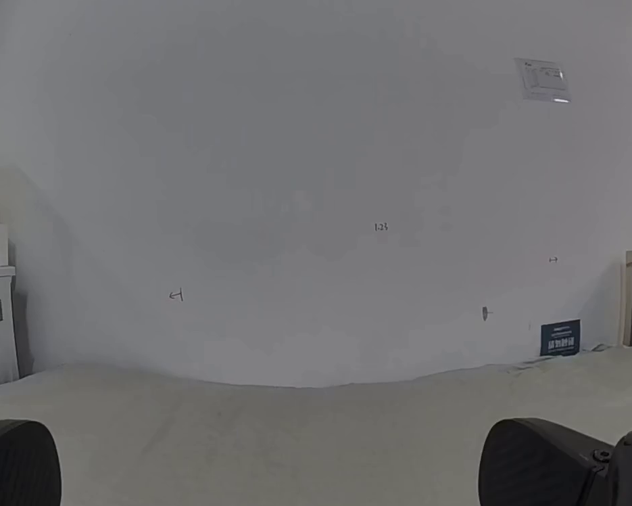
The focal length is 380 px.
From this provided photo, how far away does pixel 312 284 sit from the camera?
116.3cm

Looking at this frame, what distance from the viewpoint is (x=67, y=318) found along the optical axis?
1159 mm

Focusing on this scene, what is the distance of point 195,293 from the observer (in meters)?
1.161

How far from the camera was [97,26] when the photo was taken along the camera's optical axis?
1150 mm

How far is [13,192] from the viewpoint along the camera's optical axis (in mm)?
1155

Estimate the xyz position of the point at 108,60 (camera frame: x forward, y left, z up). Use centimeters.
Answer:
(115.2, 75.2, 71.2)

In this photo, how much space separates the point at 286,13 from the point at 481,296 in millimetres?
1152

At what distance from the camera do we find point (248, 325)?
1.161 meters

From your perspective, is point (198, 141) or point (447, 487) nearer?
point (447, 487)

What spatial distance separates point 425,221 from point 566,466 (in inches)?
45.52

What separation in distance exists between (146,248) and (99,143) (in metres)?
0.425

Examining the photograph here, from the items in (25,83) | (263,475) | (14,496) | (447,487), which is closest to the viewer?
(14,496)

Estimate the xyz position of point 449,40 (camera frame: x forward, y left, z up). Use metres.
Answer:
(1.163, -0.485, 0.731)

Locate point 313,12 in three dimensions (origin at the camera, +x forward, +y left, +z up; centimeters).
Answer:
(115.7, -1.2, 82.8)

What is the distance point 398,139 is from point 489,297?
0.585m

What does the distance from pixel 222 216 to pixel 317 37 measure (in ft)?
2.237

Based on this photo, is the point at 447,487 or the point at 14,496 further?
the point at 447,487

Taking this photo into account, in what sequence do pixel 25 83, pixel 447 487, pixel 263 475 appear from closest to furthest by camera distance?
pixel 447 487
pixel 263 475
pixel 25 83

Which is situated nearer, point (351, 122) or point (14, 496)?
point (14, 496)

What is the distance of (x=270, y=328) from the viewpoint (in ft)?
3.809

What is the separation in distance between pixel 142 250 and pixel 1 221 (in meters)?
0.671

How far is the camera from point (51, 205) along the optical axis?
1.157m

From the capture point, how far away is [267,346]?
1.160 metres
